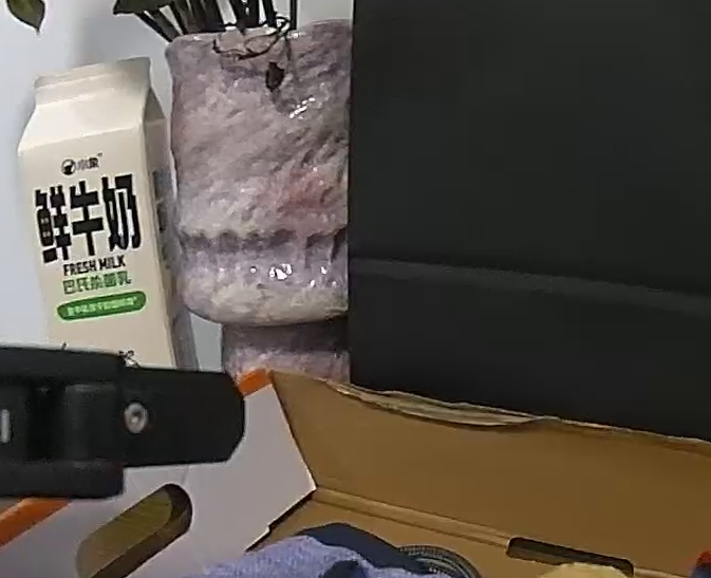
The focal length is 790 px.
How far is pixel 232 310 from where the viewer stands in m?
0.383

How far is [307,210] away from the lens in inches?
14.53

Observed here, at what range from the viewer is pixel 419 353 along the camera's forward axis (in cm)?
35.1

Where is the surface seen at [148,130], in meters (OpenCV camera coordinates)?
(-0.107, -0.081, 0.387)

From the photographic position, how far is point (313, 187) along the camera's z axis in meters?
0.369

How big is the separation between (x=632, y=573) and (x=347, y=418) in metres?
0.149

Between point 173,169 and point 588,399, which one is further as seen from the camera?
point 173,169

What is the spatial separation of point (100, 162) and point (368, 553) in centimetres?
23.8

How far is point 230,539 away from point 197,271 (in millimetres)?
133

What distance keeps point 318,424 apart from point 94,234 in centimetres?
15.2

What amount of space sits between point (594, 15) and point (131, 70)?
249mm

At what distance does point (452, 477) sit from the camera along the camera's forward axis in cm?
34.3

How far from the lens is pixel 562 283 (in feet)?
1.008

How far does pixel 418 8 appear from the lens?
32.0 cm

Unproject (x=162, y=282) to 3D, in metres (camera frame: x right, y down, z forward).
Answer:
(-0.102, -0.005, 0.403)

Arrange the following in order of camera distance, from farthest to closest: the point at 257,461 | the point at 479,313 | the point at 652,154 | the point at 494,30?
1. the point at 257,461
2. the point at 479,313
3. the point at 494,30
4. the point at 652,154

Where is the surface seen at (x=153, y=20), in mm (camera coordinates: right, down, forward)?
(-112, -143, 394)

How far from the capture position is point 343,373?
0.401 metres

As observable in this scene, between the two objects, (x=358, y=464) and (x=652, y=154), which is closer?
(x=652, y=154)

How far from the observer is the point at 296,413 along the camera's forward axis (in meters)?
0.385

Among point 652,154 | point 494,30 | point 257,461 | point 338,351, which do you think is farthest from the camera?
point 338,351

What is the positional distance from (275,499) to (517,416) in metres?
0.128

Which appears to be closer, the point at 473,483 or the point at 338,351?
the point at 473,483
